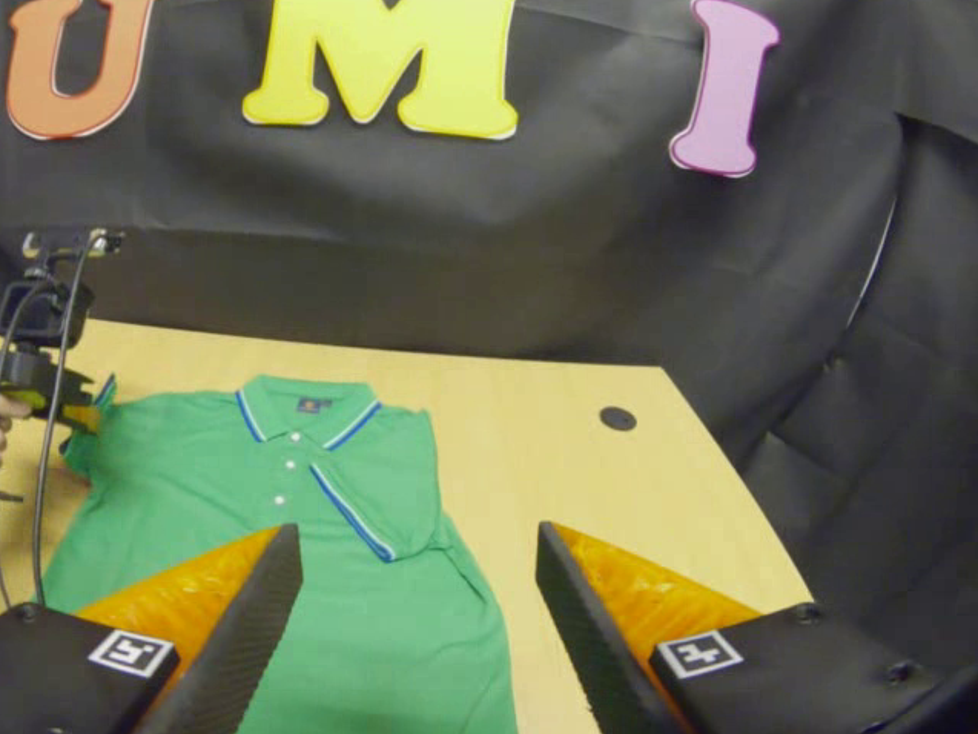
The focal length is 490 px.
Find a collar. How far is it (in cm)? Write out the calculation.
Location: (275, 413)
Endpoints: (240, 408), (370, 418)
Size in the image = sqrt((370 - 240)^2 + (418 - 408)^2) = 130 px
Physical size: about 16.1 cm
Distance = focal length * physical size / size in the image = 490 * 16.1 / 130 = 60.7 cm
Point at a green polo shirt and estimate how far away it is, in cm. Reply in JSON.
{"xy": [174, 502], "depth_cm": 40.5}
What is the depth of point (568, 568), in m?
0.113
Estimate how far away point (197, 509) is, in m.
0.405
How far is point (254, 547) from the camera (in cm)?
12.5
